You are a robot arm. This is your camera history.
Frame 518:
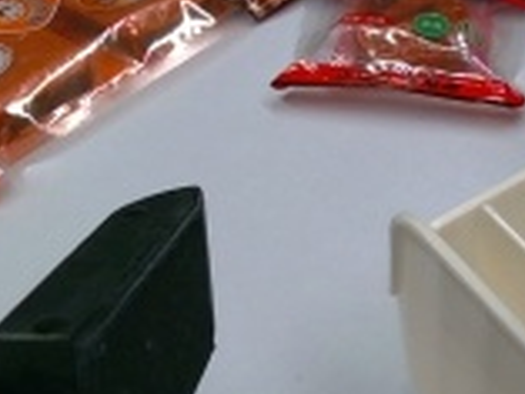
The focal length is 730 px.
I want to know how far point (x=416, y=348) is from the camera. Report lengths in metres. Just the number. 0.179
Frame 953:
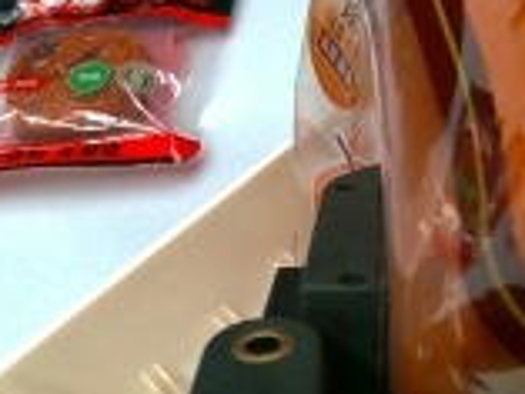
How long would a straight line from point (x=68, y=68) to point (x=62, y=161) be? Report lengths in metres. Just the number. 0.047
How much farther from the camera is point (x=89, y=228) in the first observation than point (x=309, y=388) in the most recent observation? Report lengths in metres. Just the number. 0.216
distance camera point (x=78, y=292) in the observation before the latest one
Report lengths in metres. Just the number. 0.076
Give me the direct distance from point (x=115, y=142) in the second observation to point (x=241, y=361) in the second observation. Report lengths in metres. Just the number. 0.223
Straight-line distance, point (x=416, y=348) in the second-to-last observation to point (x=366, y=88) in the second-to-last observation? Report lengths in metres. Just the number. 0.159
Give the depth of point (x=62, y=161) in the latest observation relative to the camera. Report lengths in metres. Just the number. 0.291
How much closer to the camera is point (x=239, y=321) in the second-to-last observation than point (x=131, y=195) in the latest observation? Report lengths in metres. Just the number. 0.043
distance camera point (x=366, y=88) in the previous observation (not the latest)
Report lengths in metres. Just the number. 0.313
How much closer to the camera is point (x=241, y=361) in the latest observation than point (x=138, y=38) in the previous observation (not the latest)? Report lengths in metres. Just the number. 0.281
